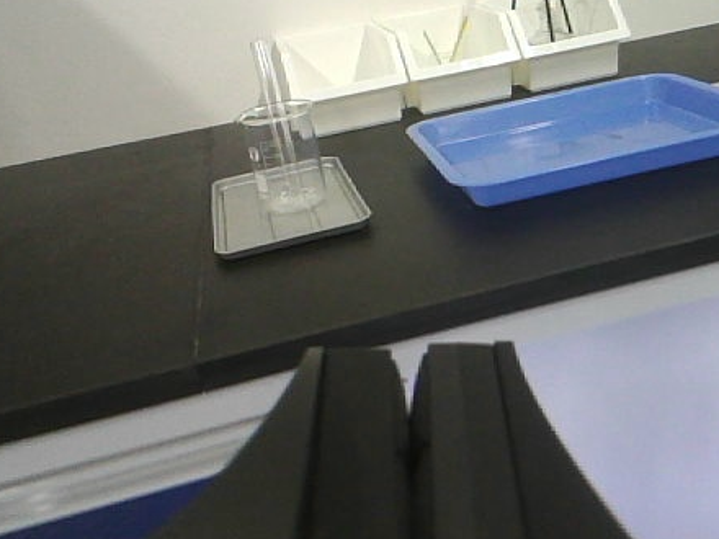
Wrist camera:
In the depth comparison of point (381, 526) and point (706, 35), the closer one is point (381, 526).
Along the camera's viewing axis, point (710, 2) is 131cm out.
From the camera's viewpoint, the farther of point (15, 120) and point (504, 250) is point (15, 120).
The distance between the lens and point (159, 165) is 109cm.
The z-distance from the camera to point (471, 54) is 122cm.
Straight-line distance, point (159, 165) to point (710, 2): 94cm.
